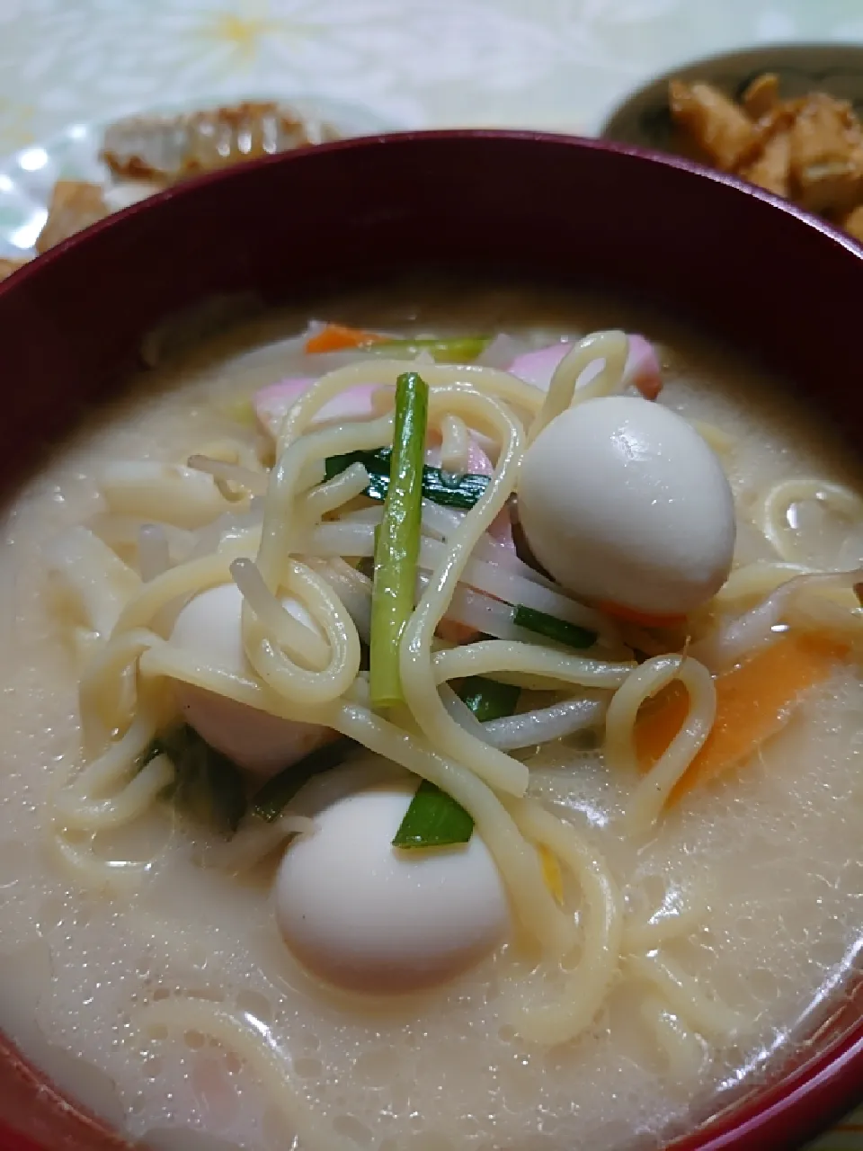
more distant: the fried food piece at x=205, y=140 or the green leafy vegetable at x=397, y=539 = the fried food piece
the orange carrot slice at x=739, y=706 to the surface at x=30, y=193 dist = 201 millimeters
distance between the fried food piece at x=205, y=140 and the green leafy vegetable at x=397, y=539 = 154 millimeters
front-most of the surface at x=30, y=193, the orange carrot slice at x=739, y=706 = the orange carrot slice at x=739, y=706
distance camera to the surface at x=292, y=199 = 296 millimeters
